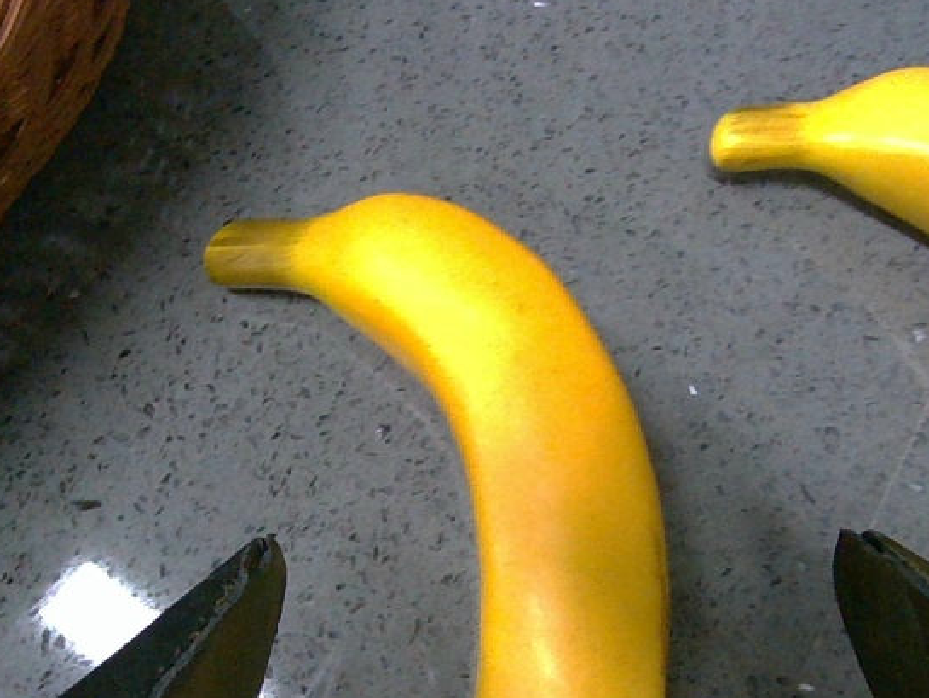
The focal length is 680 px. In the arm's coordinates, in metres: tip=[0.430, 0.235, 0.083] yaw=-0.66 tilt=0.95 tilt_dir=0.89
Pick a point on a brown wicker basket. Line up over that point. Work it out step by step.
Brown wicker basket: pixel (26, 48)
Where the gripper would land: (524, 575)
Error right in the picture: about -0.103 m
Error up in the picture: about 0.101 m
Picture right, in the arm's axes = (cos(yaw), sin(yaw)) = (cos(-0.66), sin(-0.66)) = (0.790, -0.613)
Picture up, in the arm's axes = (-sin(yaw), cos(yaw)) = (0.613, 0.790)
Move = error right * picture right + error up * picture up = -0.103 * (0.790, -0.613) + 0.101 * (0.613, 0.790) = (-0.019, 0.143) m
Target = tip + move = (0.430, 0.235) + (-0.019, 0.143) = (0.411, 0.378) m
Distance to move = sqrt((-0.019)^2 + 0.143^2) = 0.144 m
Already lined up (within 0.02 m)? 0.144 >= 0.02, so no
